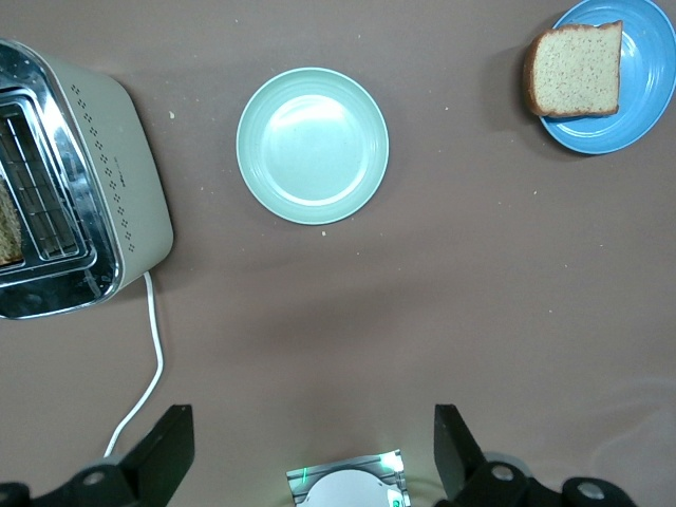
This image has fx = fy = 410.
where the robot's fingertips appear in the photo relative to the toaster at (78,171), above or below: below
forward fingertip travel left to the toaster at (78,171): 9in
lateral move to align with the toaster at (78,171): left 9in
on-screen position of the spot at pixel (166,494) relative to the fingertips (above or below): below
